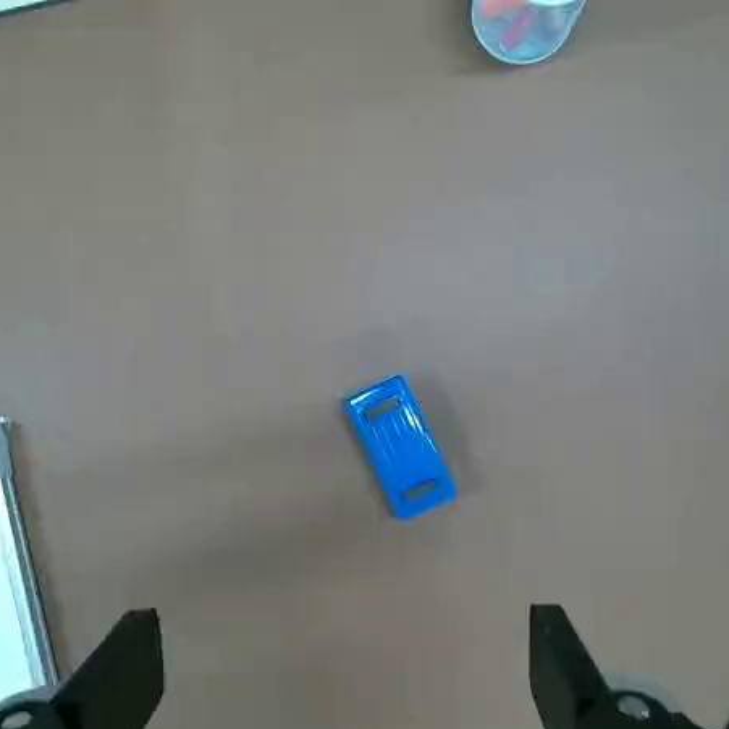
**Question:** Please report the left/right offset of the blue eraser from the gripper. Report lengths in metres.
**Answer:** The left-right offset of the blue eraser with respect to the end effector is 0.008 m right.

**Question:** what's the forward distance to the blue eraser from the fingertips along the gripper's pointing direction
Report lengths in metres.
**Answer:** Along where the gripper points, the separation between its tips and the blue eraser is 0.336 m.

